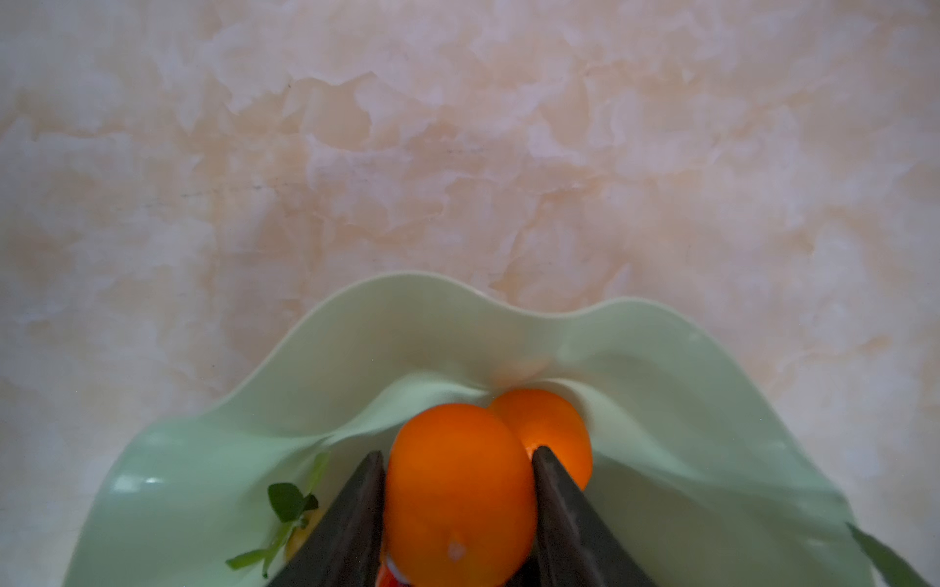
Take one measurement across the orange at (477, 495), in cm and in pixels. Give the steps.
Real size ≈ 3.6 cm
Endpoints: (385, 495), (534, 495)
Size in pixels = 534 - 385 = 149 px
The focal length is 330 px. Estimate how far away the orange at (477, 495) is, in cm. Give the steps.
Distance = focal length * real size / size in pixels = 330 * 3.6 / 149 = 8.0 cm
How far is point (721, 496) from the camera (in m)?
0.10
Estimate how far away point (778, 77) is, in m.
0.14
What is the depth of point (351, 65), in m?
0.14
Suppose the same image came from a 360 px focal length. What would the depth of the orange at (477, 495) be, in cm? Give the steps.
Distance = focal length * real size / size in pixels = 360 * 3.6 / 149 = 8.7 cm
